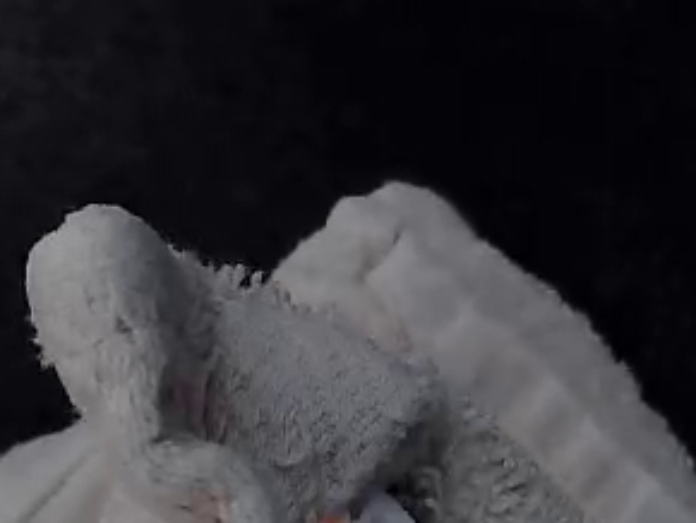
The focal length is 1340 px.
**Question:** Distance of pixel (x=536, y=389) from the lens, in inches? No need to be exact. Answer in JSON.
**Answer:** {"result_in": 7}

**Question:** Could you estimate how far pixel (x=402, y=380) is from the camera, in inches? No need to be exact. Answer in JSON.
**Answer:** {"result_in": 6}

**Question:** How far from the camera would you say pixel (x=320, y=135) is, in inches? No need to be exact. Answer in JSON.
**Answer:** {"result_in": 9}

